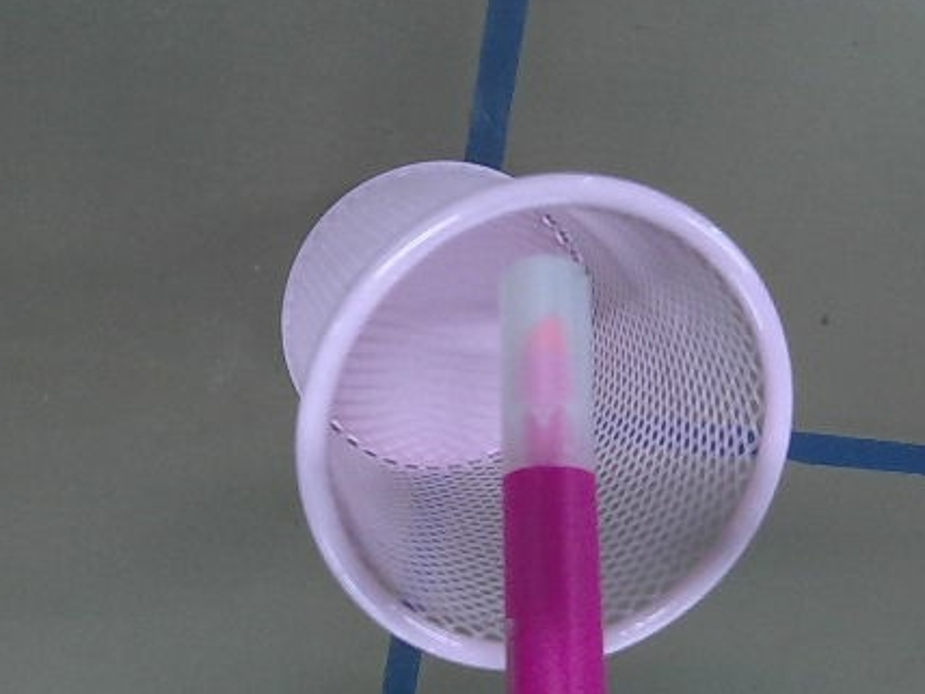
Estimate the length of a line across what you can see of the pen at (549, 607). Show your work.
True size: about 1.5 cm
Opposite edges: (507, 610), (602, 605)
Apparent size = sqrt((602 - 507)^2 + (610 - 605)^2) = 95 px
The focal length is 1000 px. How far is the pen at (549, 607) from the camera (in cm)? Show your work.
Distance = focal length * true size / apparent size = 1000 * 1.5 / 95 = 15.8 cm
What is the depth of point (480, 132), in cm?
24.9
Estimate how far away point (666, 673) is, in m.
0.320
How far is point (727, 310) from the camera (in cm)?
18.3
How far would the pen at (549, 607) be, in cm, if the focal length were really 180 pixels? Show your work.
Distance = focal length * true size / apparent size = 180 * 1.5 / 95 = 2.8 cm
